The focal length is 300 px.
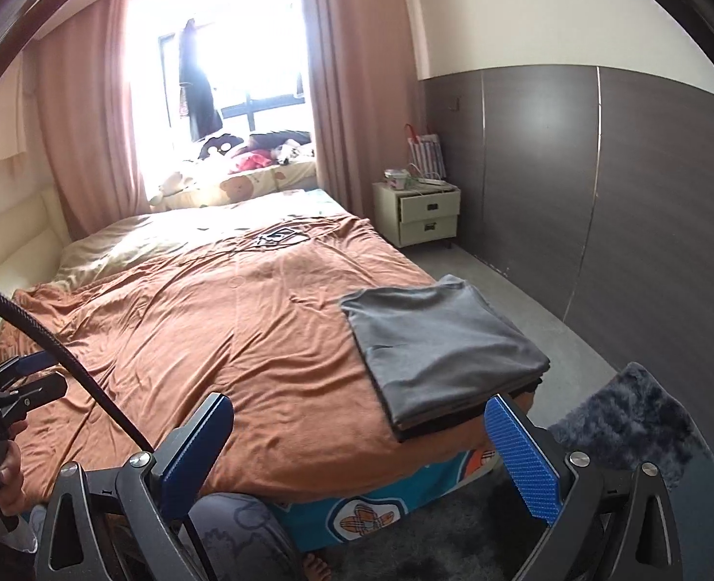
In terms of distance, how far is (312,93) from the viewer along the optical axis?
1.760m

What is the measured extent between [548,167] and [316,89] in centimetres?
151.6

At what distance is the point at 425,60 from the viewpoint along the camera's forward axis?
1758mm

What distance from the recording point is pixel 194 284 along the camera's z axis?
0.824 meters

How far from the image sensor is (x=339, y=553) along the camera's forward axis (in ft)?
1.879

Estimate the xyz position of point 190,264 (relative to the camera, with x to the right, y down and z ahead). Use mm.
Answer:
(-555, -93, 925)

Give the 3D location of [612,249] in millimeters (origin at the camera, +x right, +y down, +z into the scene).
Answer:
(1142, -212, 1023)

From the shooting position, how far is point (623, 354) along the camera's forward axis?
1011 mm

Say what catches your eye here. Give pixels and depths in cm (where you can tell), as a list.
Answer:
- folded grey garment (441, 346): 50.1 cm
- bed (193, 332): 64.3 cm
- window (247, 79)
- dark rug (626, 419)

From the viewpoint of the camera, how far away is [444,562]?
520 millimetres

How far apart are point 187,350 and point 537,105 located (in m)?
1.737

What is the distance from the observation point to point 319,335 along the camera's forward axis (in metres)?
0.612

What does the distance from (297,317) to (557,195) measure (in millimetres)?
1379

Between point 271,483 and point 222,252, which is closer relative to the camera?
point 271,483

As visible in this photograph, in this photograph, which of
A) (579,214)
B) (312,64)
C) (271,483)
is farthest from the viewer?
(312,64)

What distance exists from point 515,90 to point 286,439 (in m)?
1.791

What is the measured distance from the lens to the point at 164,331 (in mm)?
649

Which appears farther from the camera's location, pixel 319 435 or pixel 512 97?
pixel 512 97
